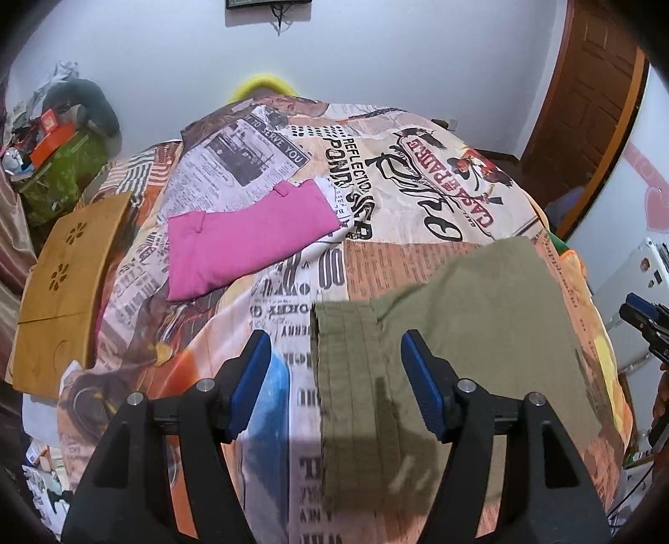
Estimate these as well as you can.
closer one (the spot at 312,454, the spot at 478,88) ... the spot at 312,454
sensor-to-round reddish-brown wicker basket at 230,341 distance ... no round reddish-brown wicker basket in this image
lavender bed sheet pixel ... not visible
depth to the printed bedspread at 397,167 ... 18.8 inches
the spot at 350,200 / the spot at 284,447 distance ... 13.2 inches
range to the olive pants at 460,317 ... 9.4 inches
